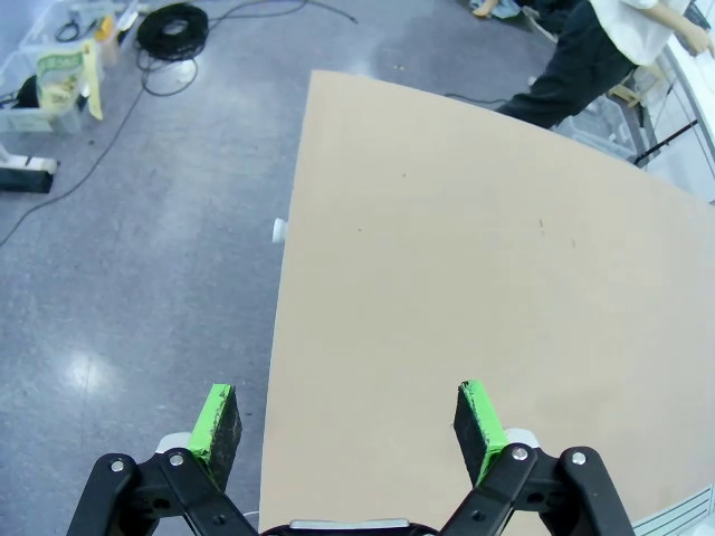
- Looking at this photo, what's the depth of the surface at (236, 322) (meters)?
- approx. 1.299 meters
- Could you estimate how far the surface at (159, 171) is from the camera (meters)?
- approx. 1.395 meters
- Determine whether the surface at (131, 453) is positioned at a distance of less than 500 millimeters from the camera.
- nope
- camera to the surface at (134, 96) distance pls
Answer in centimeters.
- approx. 146.5 centimeters
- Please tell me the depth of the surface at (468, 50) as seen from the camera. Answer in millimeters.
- approx. 1987 millimeters
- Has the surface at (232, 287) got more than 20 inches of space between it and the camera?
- yep
